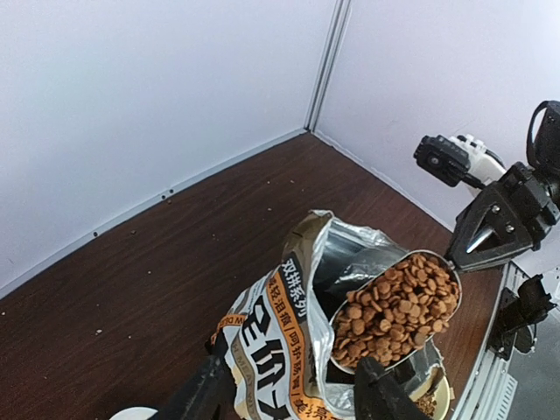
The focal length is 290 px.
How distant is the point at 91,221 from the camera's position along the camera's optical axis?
502mm

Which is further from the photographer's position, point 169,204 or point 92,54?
point 169,204

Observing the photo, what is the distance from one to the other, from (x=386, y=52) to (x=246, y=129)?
41.9 centimetres

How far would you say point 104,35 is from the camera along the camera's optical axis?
31.9 centimetres

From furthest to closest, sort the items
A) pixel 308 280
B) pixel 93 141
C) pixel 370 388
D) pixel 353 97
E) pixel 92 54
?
pixel 353 97 → pixel 93 141 → pixel 92 54 → pixel 308 280 → pixel 370 388

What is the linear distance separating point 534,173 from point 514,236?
0.327ft

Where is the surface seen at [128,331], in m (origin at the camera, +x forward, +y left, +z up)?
(0.398, 0.252, -0.177)

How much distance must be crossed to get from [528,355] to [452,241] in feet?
1.869

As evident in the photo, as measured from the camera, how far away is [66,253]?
0.462m

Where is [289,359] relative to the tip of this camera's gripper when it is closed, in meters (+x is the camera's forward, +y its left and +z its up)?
(0.106, 0.000, -0.049)

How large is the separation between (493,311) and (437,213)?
32.5 cm

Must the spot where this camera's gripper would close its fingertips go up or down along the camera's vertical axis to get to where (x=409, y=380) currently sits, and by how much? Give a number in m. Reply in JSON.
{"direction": "down", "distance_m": 0.054}

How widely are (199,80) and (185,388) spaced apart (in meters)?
0.562

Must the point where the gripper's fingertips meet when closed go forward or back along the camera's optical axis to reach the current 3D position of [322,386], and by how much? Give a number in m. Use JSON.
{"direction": "forward", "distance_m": 0.054}

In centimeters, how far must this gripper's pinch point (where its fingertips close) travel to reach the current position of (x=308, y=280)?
10.4

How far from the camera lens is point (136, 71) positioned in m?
0.400

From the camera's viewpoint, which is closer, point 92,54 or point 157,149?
point 92,54

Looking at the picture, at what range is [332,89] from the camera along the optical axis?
32.10 inches

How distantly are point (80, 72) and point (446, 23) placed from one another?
0.737m

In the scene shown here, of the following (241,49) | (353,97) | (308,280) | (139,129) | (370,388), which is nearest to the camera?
(370,388)

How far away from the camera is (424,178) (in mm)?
759

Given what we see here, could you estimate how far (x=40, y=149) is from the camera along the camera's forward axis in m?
0.342

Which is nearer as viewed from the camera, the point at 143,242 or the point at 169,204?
the point at 143,242

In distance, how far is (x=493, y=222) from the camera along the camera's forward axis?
8.34 inches

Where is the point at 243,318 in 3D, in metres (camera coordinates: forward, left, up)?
(0.275, 0.042, -0.097)

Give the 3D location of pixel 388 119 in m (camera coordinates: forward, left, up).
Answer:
(0.747, -0.279, 0.273)

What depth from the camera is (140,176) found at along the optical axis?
54.6 cm
